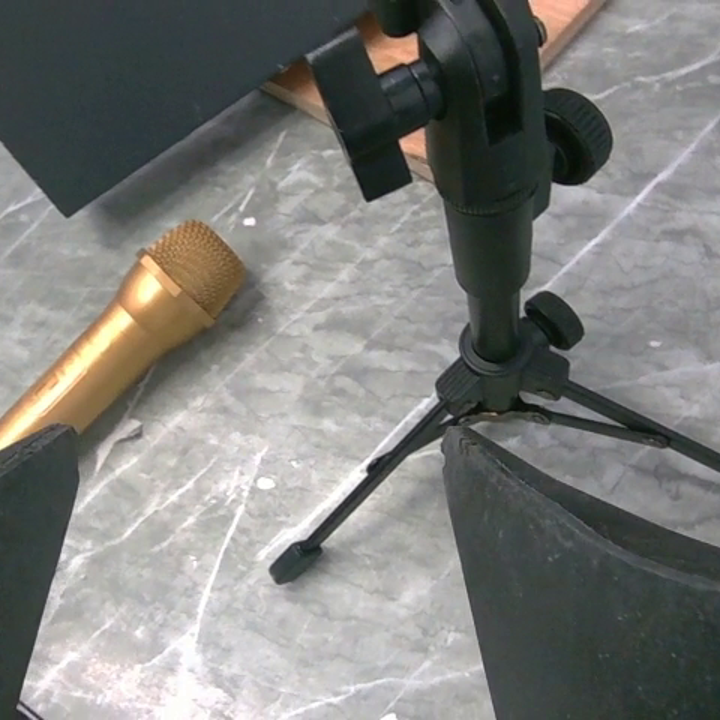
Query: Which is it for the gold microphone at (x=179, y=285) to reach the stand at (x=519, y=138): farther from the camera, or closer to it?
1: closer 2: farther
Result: 1
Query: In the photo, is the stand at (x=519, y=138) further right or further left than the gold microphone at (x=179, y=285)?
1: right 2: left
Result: 1
